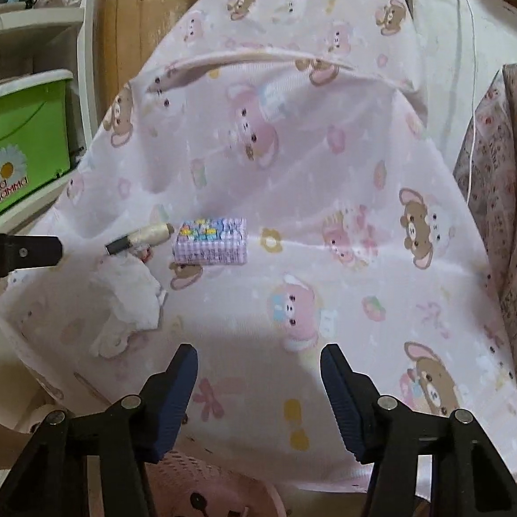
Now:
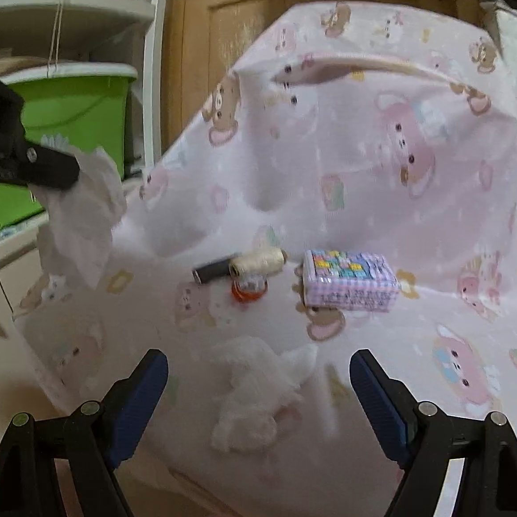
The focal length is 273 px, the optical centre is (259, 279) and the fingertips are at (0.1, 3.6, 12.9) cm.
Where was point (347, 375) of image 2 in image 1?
[187, 312]
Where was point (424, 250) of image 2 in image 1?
[283, 211]
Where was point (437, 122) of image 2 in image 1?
[276, 101]
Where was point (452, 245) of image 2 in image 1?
[309, 204]
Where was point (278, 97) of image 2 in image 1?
[154, 103]
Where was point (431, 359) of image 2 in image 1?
[265, 301]
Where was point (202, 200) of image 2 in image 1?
[111, 191]
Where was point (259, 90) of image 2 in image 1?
[141, 100]
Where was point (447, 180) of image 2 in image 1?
[294, 149]
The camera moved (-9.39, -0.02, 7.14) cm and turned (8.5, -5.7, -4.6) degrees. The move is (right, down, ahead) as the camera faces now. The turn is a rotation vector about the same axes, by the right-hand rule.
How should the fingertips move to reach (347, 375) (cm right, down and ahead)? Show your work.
Match in image 1: (187, 312)
Lens distortion: too large to triangulate
Estimated depth ≈ 14.9 cm
Right of the camera ≈ 5.2 cm
Down from the camera ≈ 5.8 cm
Offset = (right, down, depth) − fingertips = (5.2, 5.8, 14.9) − (0.1, 3.6, 12.9) = (5.1, 2.2, 2.0) cm
Between the fingers? no
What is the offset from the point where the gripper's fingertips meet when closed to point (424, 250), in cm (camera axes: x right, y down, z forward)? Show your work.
Match in image 1: (283, 211)
Lens distortion: too large to triangulate
Estimated depth ≈ 21.5 cm
Right of the camera ≈ 15.1 cm
Down from the camera ≈ -2.6 cm
Offset = (right, down, depth) − fingertips = (15.1, -2.6, 21.5) − (0.1, 3.6, 12.9) = (15.0, -6.2, 8.6) cm
Between the fingers? no
